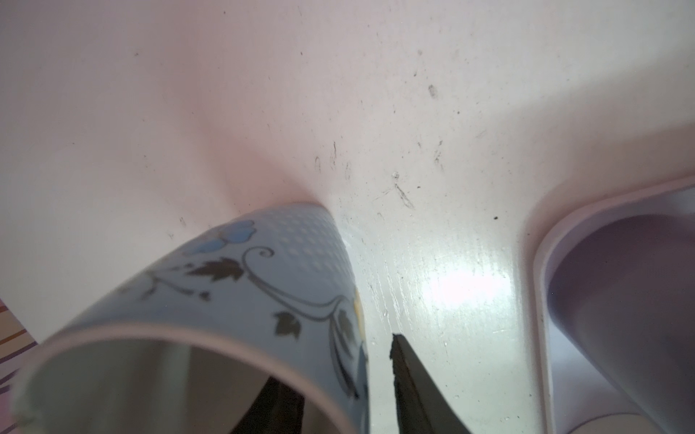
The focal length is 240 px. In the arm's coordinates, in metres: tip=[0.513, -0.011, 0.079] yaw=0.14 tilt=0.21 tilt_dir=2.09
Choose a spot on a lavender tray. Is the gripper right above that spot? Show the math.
Lavender tray: pixel (541, 263)
Where the gripper would land: (355, 268)
Offset right in the picture ≈ 0.110 m
Offset up in the picture ≈ 0.009 m
Picture right, in the arm's axes = (cos(yaw), sin(yaw)) = (cos(0.14), sin(0.14)) = (0.990, 0.140)
Picture up, in the arm's axes = (-sin(yaw), cos(yaw)) = (-0.140, 0.990)
Move = offset right × picture right + offset up × picture up = 0.110 × (0.990, 0.140) + 0.009 × (-0.140, 0.990) = (0.108, 0.024) m
Target = tip + move = (0.513, -0.011) + (0.108, 0.024) = (0.621, 0.013) m
Length of the move = √(0.108² + 0.024²) = 0.111 m
Lined up (within 0.02 m)? 0.111 ≥ 0.02, so no
